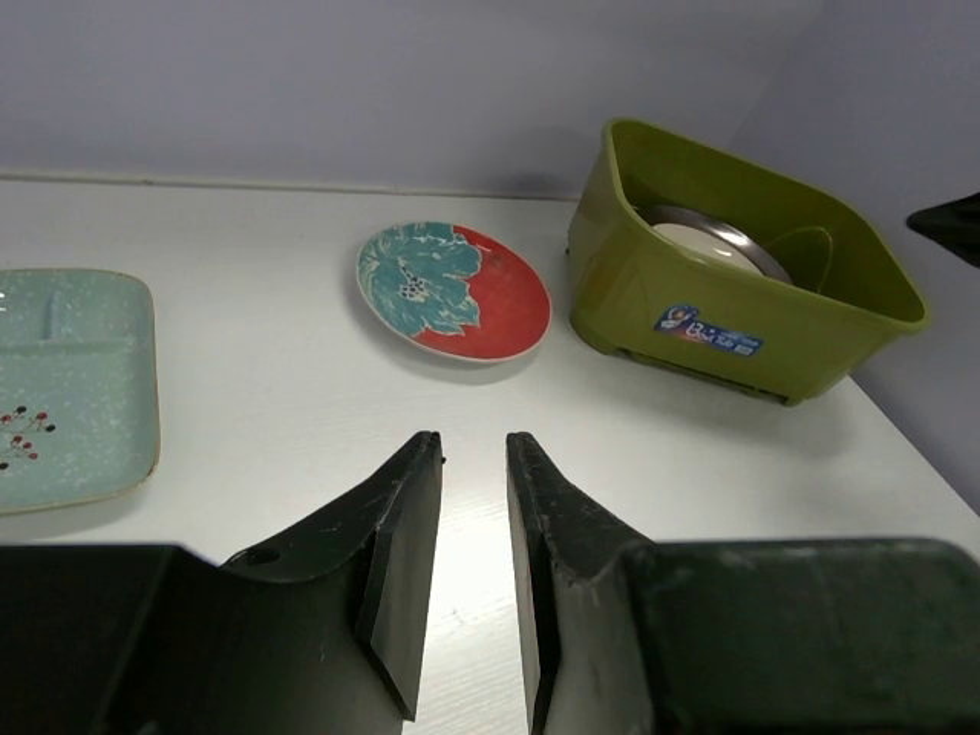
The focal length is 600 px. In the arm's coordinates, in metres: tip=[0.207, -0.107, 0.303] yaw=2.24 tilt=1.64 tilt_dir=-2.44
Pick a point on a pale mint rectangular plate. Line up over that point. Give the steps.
Pale mint rectangular plate: at (80, 417)
Where the gripper would land: (328, 728)
Error right in the image ≈ -0.209 m
Error up in the image ≈ 0.176 m
Image right, in the arm's axes = (cos(yaw), sin(yaw)) = (cos(2.24), sin(2.24)) = (-0.620, 0.784)
Image up, in the arm's axes = (-sin(yaw), cos(yaw)) = (-0.784, -0.620)
Move = error right × image right + error up × image up = -0.209 × (-0.620, 0.784) + 0.176 × (-0.784, -0.620) = (-0.008, -0.273) m
New position = tip + move = (0.207, -0.107) + (-0.008, -0.273) = (0.199, -0.380) m
Distance to move = √((-0.008)² + (-0.273)²) = 0.273 m
Lined up already (within 0.02 m)? 0.273 ≥ 0.02, so no
